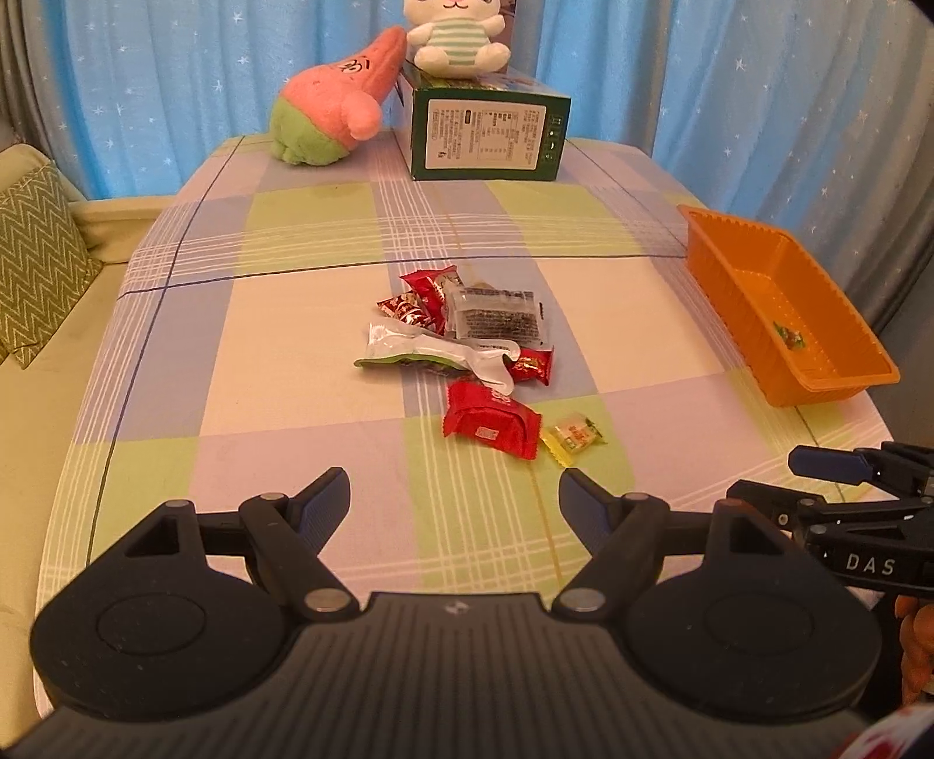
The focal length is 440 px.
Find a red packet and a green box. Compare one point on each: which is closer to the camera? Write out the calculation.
Red packet: pixel (490, 418), depth ≈ 27.3 cm
Green box: pixel (487, 136), depth ≈ 50.0 cm
Compare the depths: 27.3 < 50.0
Answer: red packet
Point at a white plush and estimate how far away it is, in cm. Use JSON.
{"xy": [456, 38], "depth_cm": 42.0}
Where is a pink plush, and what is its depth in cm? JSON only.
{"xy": [335, 98], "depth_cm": 47.7}
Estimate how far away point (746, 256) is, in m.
0.468
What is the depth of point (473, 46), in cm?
42.8
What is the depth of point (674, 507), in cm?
26.5
